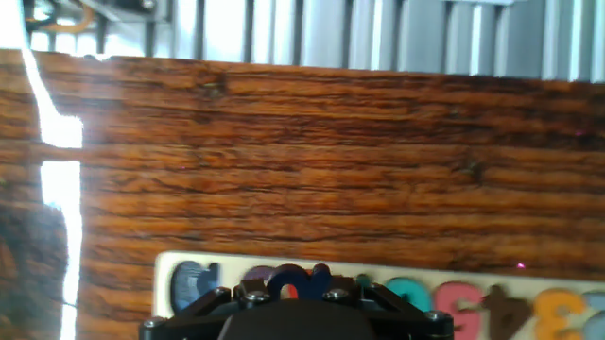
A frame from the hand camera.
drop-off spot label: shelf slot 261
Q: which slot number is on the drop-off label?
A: slot 261
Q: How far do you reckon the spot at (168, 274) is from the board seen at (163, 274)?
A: 5 mm
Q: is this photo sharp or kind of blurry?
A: it's a bit soft and blurry, especially near the bottom.
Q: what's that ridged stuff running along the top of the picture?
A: it looks like a grey, ridged panel, maybe corrugated metal.
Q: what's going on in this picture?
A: a black gripper is over a pale board with colourful letter or number shapes, on a brown wood-grain surface with grey ridged material behind it.
